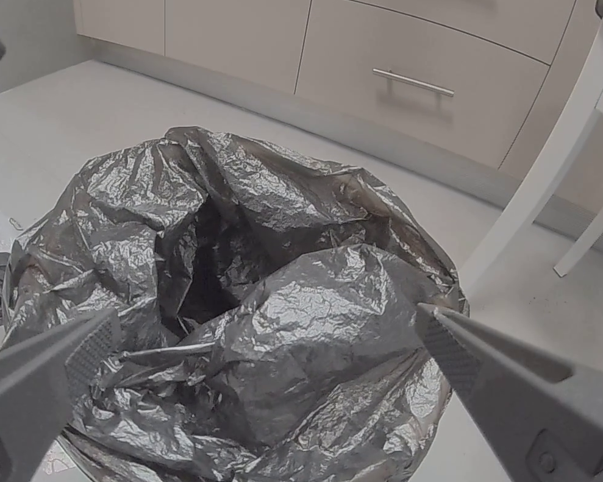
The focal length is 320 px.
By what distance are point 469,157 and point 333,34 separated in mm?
364

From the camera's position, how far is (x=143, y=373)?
4.83 inches

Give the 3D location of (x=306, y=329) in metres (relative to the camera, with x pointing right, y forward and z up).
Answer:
(0.003, 0.128, -0.035)

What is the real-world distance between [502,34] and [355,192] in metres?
0.466

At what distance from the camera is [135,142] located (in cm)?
58.7

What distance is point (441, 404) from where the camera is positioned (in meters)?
0.142

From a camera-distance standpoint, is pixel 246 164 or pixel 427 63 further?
pixel 427 63

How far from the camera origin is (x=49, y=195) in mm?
445

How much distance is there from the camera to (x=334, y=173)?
221 mm

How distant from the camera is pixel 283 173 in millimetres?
213

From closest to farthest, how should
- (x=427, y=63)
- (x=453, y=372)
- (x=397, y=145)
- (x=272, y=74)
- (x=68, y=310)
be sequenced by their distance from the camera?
1. (x=453, y=372)
2. (x=68, y=310)
3. (x=427, y=63)
4. (x=272, y=74)
5. (x=397, y=145)

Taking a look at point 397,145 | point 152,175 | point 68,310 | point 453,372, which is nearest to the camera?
point 453,372

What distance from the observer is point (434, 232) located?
594 mm

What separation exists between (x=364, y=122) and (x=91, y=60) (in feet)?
3.112

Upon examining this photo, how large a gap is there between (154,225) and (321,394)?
0.119 metres

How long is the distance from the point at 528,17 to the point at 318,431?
612 mm

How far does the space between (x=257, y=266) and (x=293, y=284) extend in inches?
3.83

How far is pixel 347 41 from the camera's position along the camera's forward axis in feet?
1.672

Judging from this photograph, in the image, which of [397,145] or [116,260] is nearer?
[116,260]

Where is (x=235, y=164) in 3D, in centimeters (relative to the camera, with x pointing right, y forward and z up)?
(-4.4, 20.2, 5.0)

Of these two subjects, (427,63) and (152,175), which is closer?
(152,175)

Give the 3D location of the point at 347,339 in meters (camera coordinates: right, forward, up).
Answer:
(0.019, 0.129, -0.039)

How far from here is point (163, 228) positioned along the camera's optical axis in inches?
6.49
